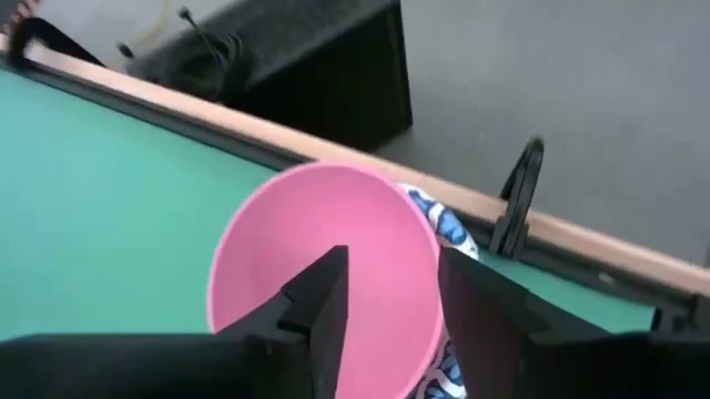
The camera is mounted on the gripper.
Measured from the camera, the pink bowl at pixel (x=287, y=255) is 26.6 centimeters away.
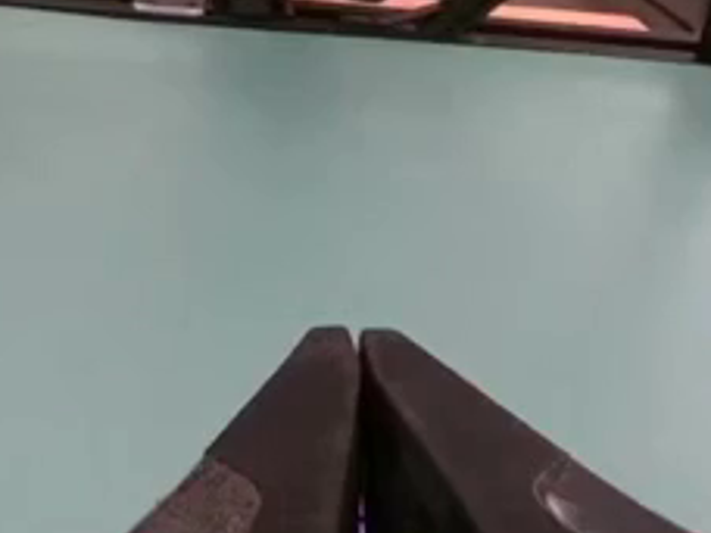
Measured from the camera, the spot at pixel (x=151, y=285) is 43.0 centimeters away.
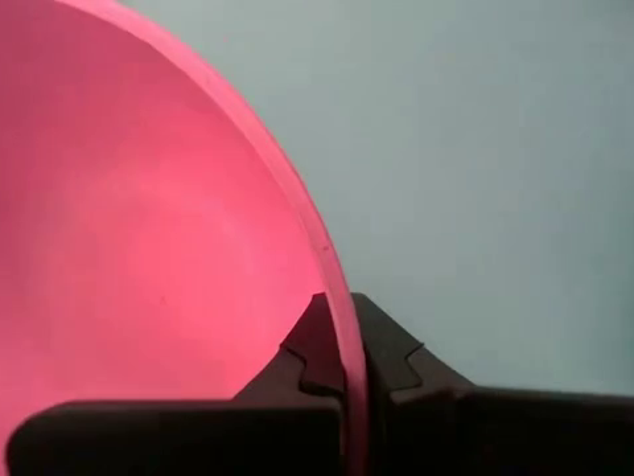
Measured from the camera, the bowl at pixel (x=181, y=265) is 13.2 centimeters away.
